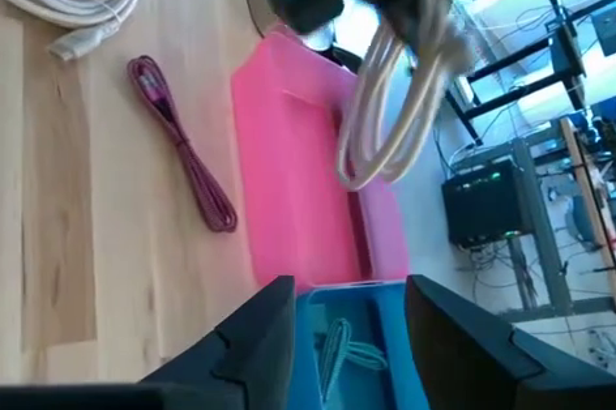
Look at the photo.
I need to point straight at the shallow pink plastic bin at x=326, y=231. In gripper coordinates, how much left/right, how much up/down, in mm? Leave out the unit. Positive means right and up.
1, -135
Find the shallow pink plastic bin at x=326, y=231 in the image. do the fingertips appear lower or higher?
lower
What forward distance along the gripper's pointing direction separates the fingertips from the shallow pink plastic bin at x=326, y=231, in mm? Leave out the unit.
367
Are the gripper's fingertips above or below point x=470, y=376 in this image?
above
